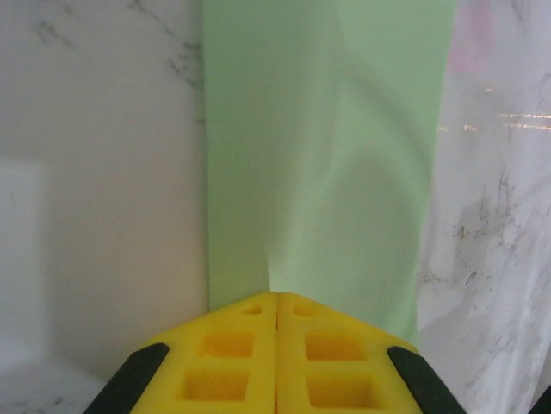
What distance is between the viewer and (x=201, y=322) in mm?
72

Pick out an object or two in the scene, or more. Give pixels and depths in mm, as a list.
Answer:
- paper [327,156]: 94 mm

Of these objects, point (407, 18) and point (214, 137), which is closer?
point (214, 137)

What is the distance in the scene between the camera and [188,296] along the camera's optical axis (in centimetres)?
7.6

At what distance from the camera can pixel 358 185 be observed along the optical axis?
106mm

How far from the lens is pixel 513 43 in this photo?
0.513ft

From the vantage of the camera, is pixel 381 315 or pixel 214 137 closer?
pixel 214 137

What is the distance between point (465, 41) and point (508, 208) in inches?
5.02

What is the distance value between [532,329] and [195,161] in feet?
1.466

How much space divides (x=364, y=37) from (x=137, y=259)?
0.081 m

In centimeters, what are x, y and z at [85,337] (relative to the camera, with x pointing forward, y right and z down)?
(6.3, -3.6, 2.5)

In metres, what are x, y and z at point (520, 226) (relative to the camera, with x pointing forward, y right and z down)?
(0.239, 0.176, 0.015)

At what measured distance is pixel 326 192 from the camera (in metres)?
0.097

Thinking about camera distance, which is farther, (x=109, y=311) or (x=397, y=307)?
(x=397, y=307)

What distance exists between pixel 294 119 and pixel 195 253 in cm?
4.0

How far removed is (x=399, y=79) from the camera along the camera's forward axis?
4.21 inches

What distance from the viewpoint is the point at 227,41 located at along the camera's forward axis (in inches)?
2.66

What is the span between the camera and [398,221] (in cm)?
12.7
